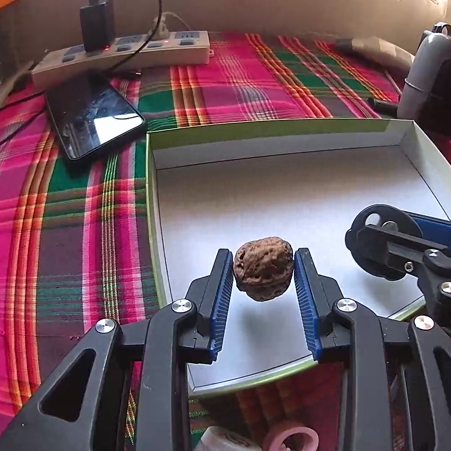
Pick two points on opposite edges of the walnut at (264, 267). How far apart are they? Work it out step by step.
Real span ≈ 2.9 cm
Endpoints: (257, 239), (273, 299)
Span in the image = sqrt((273 - 257)^2 + (299 - 239)^2) = 62 px
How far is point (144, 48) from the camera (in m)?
0.261
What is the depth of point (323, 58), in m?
0.385
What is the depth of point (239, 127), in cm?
17.0
